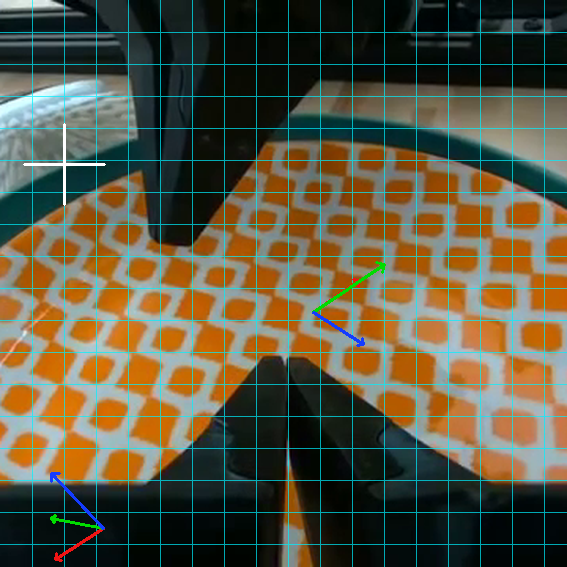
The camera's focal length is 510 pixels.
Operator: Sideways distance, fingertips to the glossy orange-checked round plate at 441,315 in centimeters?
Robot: right by 5.4 centimetres
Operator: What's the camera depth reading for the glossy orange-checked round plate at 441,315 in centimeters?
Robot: 16.1 centimetres
